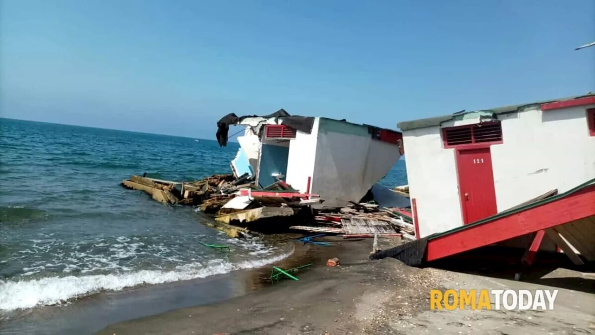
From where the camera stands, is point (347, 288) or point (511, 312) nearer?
point (511, 312)

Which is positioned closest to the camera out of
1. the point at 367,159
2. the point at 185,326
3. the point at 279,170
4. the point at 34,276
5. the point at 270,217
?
the point at 185,326

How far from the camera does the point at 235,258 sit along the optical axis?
1042cm

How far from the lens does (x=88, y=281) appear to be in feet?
25.7

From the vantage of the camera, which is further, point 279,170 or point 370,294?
point 279,170

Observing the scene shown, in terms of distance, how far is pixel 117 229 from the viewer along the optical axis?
42.6 ft

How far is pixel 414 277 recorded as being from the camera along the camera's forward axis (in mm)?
7715

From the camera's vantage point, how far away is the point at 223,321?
19.2ft

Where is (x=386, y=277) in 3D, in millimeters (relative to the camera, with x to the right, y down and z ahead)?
(1915, 2354, 7805)

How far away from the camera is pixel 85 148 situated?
4975 cm

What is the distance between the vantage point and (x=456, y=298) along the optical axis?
6.38 meters

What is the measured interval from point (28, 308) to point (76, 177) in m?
20.5

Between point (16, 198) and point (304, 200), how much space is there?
12562 mm

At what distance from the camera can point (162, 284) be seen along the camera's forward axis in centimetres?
828

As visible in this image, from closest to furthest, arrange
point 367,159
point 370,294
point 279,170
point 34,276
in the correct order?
point 370,294 < point 34,276 < point 367,159 < point 279,170

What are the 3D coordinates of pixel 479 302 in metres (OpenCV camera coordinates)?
(3.10, 2.30, 6.19)

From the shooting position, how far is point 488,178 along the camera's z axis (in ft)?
27.9

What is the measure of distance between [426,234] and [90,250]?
9.29 metres

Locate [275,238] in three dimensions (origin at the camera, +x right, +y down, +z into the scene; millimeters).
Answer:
(-783, 2568, 13148)

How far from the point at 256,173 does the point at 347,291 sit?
37.8ft

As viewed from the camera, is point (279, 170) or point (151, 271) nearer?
point (151, 271)

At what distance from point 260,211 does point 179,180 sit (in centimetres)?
1832

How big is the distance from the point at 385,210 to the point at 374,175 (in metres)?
1.82
